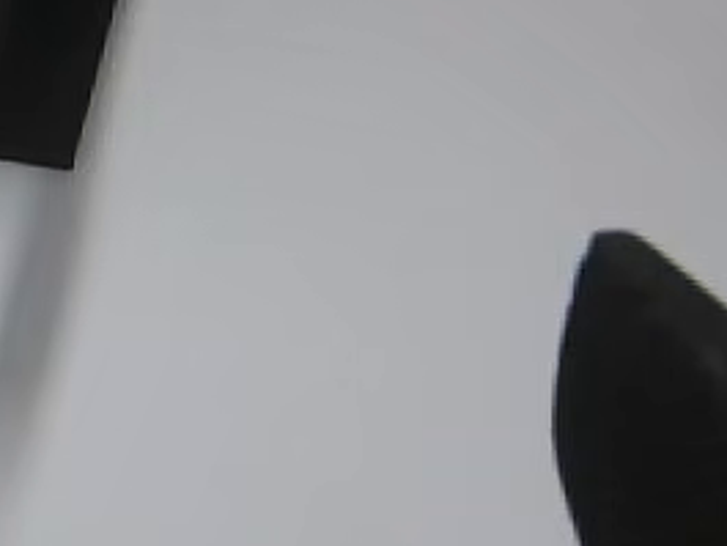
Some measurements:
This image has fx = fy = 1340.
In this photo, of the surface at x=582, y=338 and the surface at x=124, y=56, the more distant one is the surface at x=124, y=56.
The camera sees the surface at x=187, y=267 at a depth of 398 millimetres.
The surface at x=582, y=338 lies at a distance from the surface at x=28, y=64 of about 334 millimetres.
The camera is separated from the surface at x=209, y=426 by 375 millimetres.
